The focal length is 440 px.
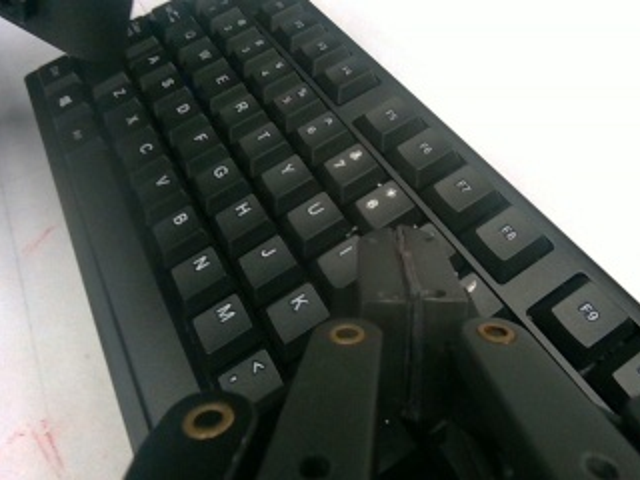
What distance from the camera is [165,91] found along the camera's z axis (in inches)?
6.93

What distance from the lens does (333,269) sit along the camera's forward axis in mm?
122

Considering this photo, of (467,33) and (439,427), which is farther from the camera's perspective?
(467,33)

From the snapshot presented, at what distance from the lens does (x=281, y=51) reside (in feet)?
0.59

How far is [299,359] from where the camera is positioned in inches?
4.47

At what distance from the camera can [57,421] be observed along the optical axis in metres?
0.14

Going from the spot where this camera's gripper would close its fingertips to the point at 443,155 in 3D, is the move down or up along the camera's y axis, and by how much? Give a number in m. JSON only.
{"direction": "up", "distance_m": 0.033}

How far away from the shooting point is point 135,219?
0.15 metres

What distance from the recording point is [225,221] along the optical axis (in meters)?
0.14

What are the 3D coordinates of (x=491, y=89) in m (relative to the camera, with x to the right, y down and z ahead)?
(0.070, -0.062, 0.172)

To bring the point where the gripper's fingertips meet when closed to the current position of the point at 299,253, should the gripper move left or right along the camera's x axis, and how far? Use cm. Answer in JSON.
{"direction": "left", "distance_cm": 2.4}

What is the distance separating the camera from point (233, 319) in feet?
0.40

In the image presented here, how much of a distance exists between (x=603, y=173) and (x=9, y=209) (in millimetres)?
230

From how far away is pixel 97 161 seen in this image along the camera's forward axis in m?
0.17

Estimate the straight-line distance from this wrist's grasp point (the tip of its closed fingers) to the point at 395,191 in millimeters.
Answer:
28

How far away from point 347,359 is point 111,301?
0.10m

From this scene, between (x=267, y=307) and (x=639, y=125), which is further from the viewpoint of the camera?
(x=639, y=125)

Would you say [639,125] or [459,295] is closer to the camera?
[459,295]

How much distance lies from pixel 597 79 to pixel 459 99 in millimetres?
56

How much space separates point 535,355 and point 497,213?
0.221ft

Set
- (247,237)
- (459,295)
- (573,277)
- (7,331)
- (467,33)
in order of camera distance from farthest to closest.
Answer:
(467,33) > (7,331) > (247,237) > (573,277) > (459,295)

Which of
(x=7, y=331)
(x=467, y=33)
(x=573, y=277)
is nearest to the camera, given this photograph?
(x=573, y=277)

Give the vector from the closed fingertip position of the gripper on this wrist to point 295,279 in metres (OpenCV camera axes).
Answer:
(-0.025, 0.005, 0.012)

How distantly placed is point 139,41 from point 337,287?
15.4 centimetres

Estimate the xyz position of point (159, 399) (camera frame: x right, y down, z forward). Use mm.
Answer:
(-42, 42, 117)

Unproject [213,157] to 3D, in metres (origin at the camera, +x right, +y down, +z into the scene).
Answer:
(-0.037, -0.029, 0.153)

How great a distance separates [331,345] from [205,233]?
0.274 feet
